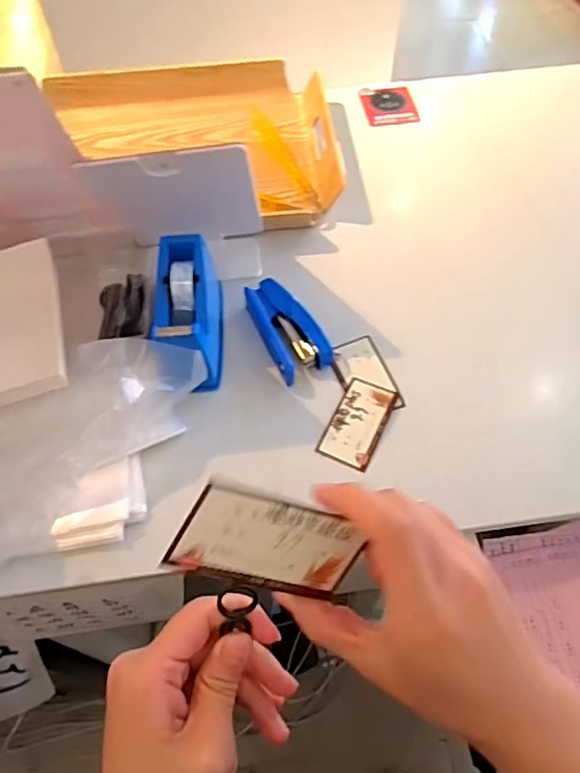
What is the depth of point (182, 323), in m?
0.52
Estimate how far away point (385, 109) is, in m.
0.81
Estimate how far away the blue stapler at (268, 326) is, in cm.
56.6
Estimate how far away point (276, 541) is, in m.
0.25
